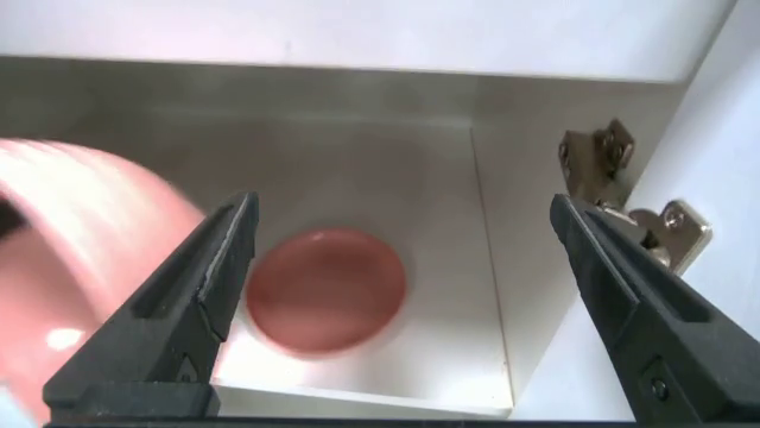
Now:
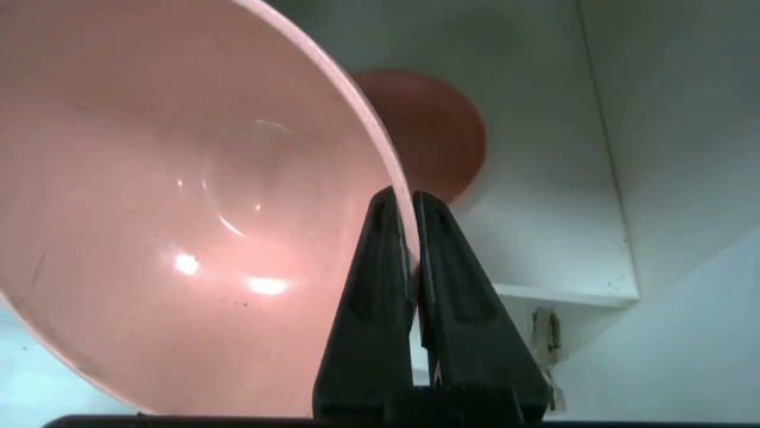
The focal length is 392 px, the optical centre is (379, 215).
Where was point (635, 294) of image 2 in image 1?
[511, 404]
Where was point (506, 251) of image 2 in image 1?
[420, 371]
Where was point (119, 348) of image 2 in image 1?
out of view
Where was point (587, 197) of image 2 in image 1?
[481, 328]
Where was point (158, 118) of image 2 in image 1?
hidden
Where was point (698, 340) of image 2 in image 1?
out of view
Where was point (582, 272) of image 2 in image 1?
[474, 387]
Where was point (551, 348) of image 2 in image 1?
out of view
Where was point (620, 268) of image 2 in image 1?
[501, 383]
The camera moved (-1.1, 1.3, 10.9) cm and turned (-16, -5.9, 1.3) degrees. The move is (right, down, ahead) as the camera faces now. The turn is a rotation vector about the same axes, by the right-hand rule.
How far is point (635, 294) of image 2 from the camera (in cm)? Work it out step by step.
In image 1: (511, 404)
Lens distortion: small
Without the rotation = (511, 404) rotated by (16, 5.9, -1.3) degrees = (547, 284)
Parallax in x = 547 - 635 = -88 px
Pixels from centre = 547 - 379 = 168 px
Depth = (focal length · move right - pixels from centre · move ahead) / parallax = (392 · (-1.1) - 168 · 10.9) / (-88) = (-431.2 - 1831.2) / (-88) = -2262.4 / (-88) = 25.7 cm
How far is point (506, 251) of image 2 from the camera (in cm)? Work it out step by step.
In image 1: (420, 371)
Lens distortion: small
Without the rotation = (420, 371) rotated by (16, 5.9, -1.3) degrees = (460, 254)
Parallax in x = 460 - 506 = -46 px
Pixels from centre = 460 - 379 = 81 px
Depth = (focal length · move right - pixels from centre · move ahead) / parallax = (392 · (-1.1) - 81 · 10.9) / (-46) = (-431.2 - 882.9) / (-46) = -1314.1 / (-46) = 28.6 cm
